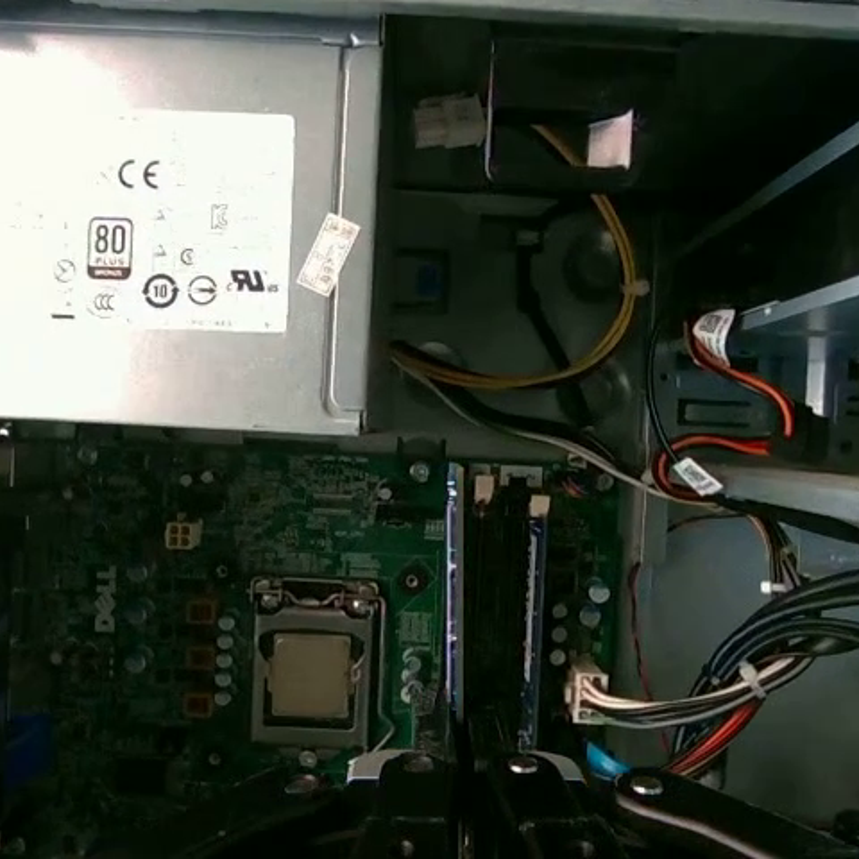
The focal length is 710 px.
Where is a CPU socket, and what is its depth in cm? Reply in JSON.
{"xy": [317, 630], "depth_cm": 27.6}
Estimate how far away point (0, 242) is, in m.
0.138
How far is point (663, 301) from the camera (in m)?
0.283
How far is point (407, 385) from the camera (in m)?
0.289
